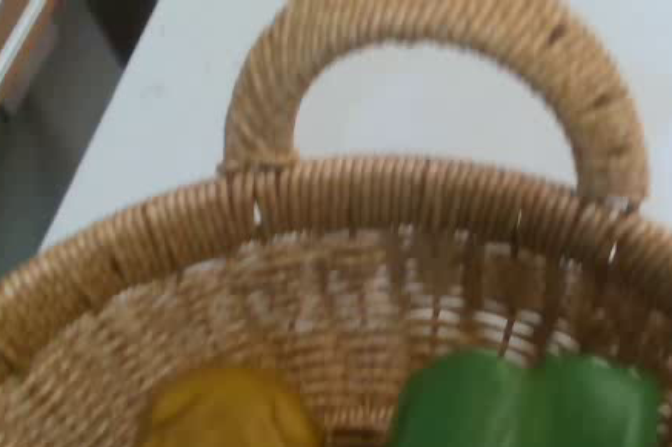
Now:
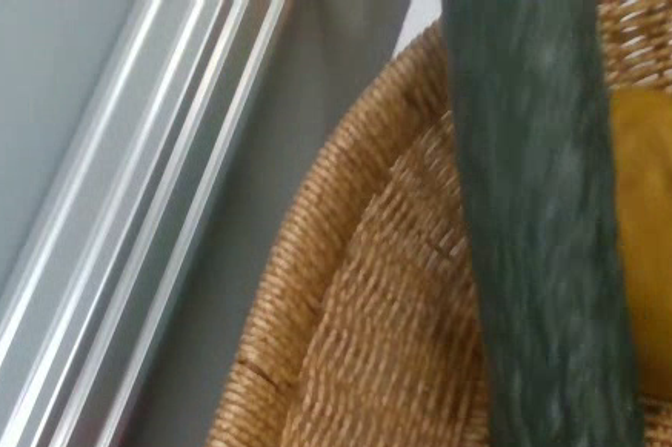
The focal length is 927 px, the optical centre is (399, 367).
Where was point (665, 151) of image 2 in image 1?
out of view
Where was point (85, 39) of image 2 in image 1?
out of view
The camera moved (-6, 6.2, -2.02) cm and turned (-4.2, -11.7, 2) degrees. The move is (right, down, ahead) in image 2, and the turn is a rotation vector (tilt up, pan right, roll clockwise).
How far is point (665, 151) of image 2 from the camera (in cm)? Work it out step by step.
Match in image 1: out of view, so can't triangulate
Depth by eye ≈ 24.9 cm
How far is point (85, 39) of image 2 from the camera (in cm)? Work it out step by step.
Match in image 1: out of view, so can't triangulate
Depth by eye ≈ 39.6 cm
